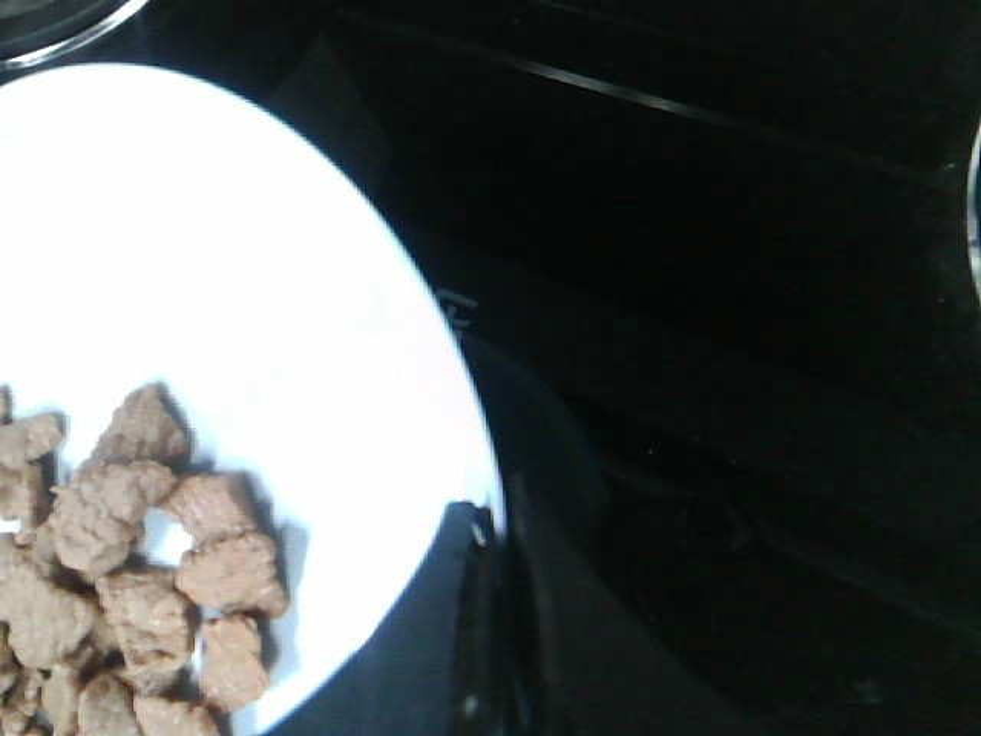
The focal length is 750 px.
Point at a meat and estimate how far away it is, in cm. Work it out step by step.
Position in the image: (230, 575)
Edges: (184, 592), (275, 571)
Apparent size = sqrt((275 - 184)^2 + (592 - 571)^2) = 93 px
Real size ≈ 1.7 cm
Distance from the camera = focal length * real size / apparent size = 750 * 1.7 / 93 = 13.7 cm
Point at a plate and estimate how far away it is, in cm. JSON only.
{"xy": [189, 249], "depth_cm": 13.9}
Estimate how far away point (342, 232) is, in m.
0.120
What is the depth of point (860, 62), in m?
0.207
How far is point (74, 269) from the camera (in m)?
0.151
